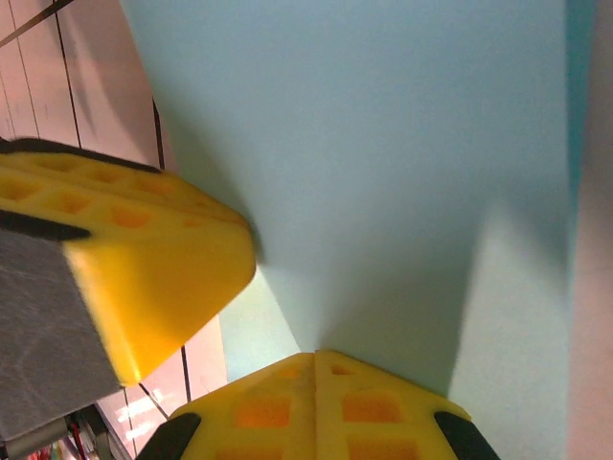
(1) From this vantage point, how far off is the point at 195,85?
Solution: Roughly 10.6 centimeters from the viewpoint.
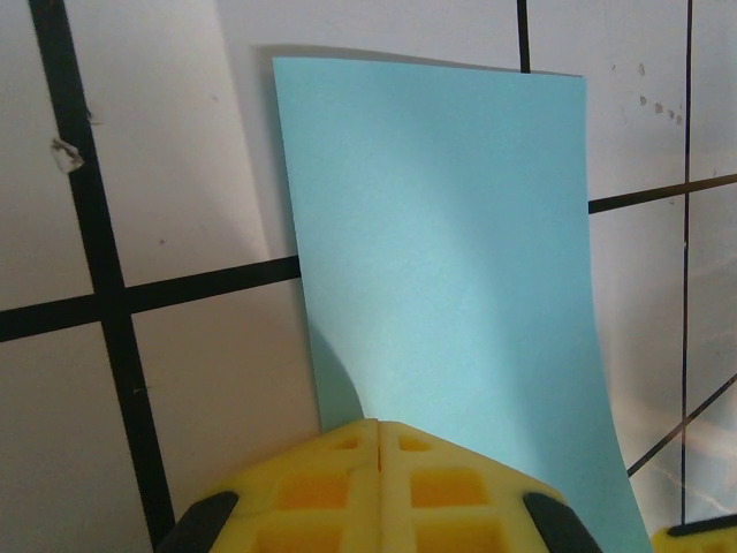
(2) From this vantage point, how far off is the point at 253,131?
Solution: Roughly 7.5 centimeters from the viewpoint.
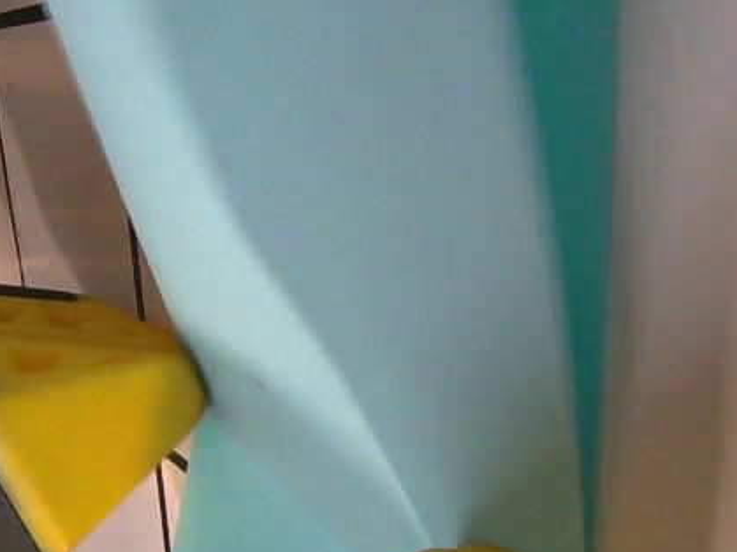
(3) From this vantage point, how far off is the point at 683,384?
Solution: Roughly 6.3 centimeters from the viewpoint.
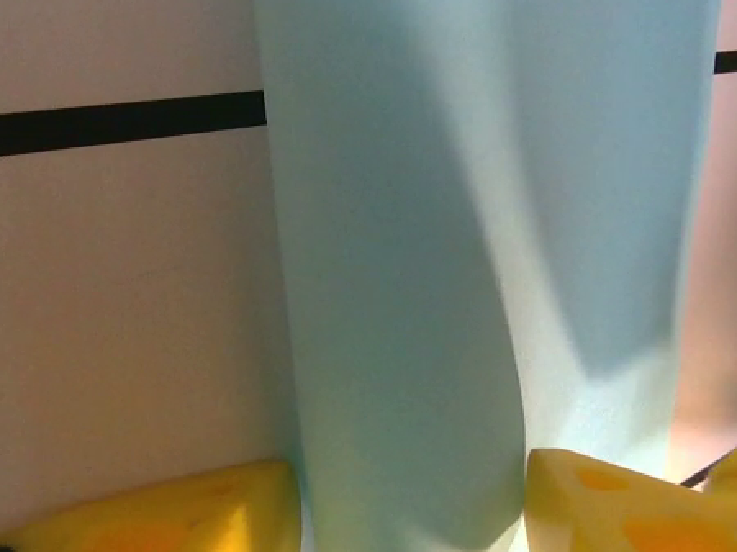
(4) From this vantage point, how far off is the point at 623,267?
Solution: Roughly 11.6 centimeters from the viewpoint.
